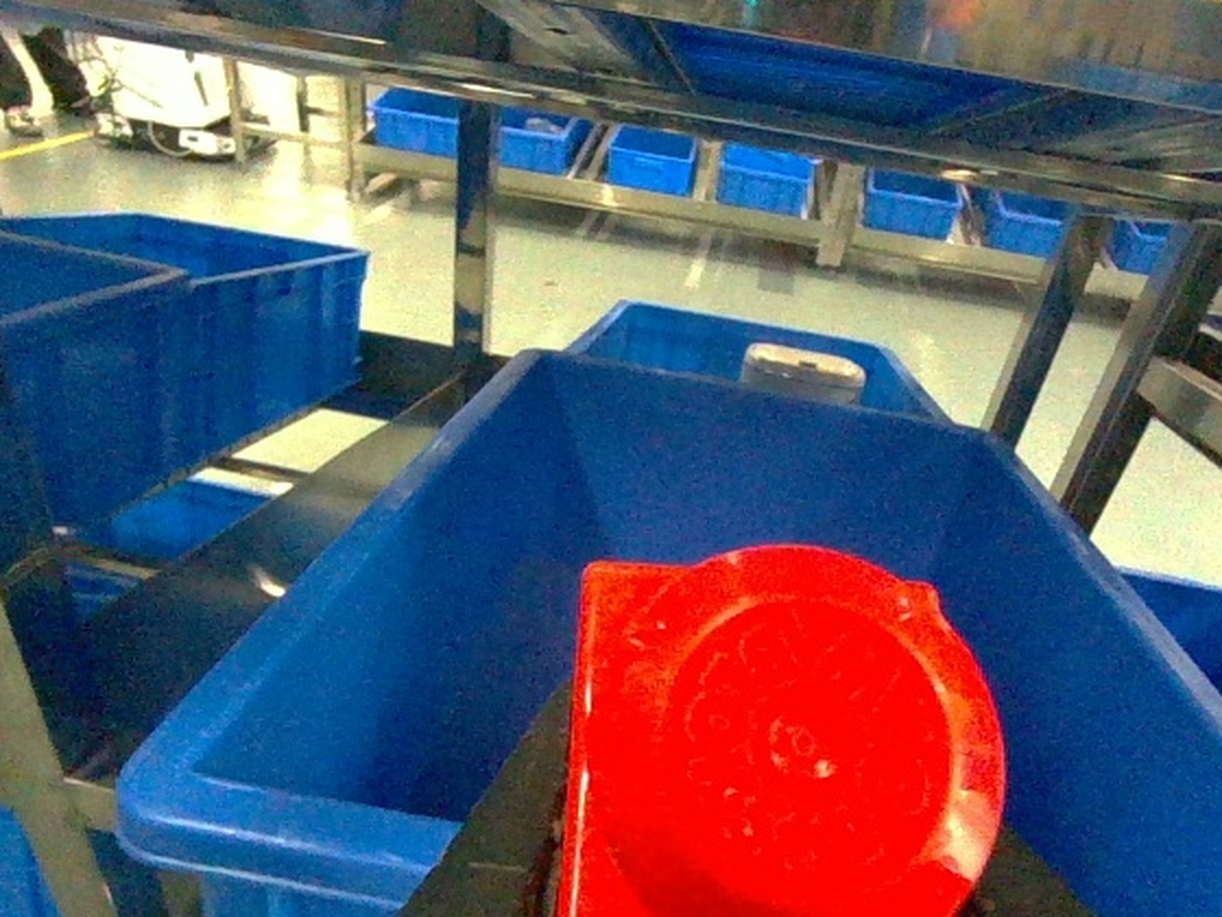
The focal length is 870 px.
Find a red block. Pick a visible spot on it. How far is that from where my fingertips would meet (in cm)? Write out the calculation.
Where the fingertips would meet: at (715, 711), depth ≈ 10.1 cm
Red block: at (775, 760), depth ≈ 6.4 cm
Forward = object depth - fingertip depth = 6.4 - 10.1 = -3.7 cm
Right of the fingertips ≈ 0.1 cm
Down from the fingertips ≈ -0.5 cm
Straight-line distance = √(forward² + right² + down²) = √((-3.7)² + 0.1² + (-0.5)²) = 3.7 cm
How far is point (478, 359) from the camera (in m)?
1.087
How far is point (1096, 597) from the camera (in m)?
0.426
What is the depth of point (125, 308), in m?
0.618
